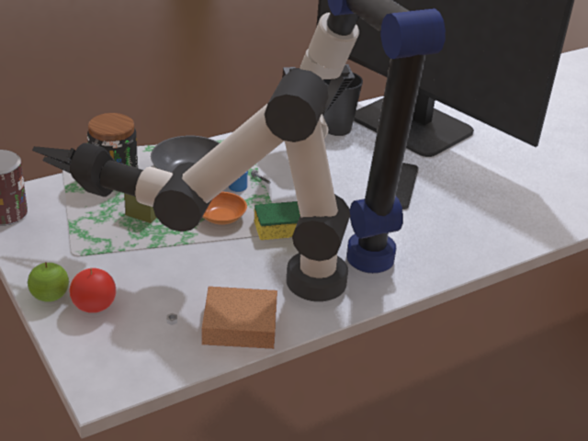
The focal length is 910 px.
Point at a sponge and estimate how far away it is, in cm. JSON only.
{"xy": [276, 220], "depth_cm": 153.4}
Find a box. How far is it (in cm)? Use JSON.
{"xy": [240, 317], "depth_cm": 133.6}
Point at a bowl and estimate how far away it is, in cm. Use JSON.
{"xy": [225, 209], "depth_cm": 160.6}
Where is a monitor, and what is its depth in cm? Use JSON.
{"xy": [476, 69], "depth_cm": 172.5}
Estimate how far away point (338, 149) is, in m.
1.808
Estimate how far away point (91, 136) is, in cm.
159.8
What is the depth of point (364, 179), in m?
1.723
